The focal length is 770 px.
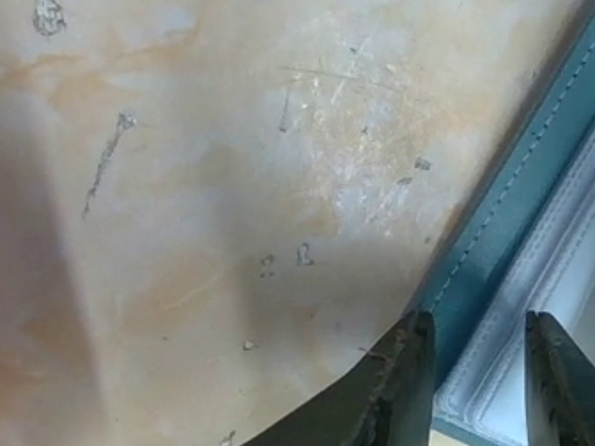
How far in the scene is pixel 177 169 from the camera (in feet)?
0.44

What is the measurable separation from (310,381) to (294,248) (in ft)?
0.09

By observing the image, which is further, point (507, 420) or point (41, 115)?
point (507, 420)

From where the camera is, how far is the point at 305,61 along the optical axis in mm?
137

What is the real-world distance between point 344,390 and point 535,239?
0.07m

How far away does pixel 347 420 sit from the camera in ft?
0.30

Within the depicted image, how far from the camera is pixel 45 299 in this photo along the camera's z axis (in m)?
0.13

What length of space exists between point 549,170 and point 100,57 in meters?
0.09

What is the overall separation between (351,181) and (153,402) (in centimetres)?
5.2

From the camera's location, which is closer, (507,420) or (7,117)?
(7,117)

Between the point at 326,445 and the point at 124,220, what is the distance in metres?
0.06

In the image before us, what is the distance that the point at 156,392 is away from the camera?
5.60 inches

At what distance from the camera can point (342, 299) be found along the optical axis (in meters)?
0.15

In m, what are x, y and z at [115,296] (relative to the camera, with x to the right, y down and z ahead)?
(-0.029, 0.012, 0.137)

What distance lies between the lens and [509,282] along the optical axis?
0.504ft

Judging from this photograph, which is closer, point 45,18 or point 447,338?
point 45,18

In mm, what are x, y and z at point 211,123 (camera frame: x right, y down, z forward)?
(-14, -17, 135)

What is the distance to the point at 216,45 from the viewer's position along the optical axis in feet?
0.43

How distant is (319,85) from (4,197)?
53 millimetres

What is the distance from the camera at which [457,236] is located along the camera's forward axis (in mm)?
152

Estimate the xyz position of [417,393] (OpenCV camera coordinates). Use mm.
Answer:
(21, 29, 130)
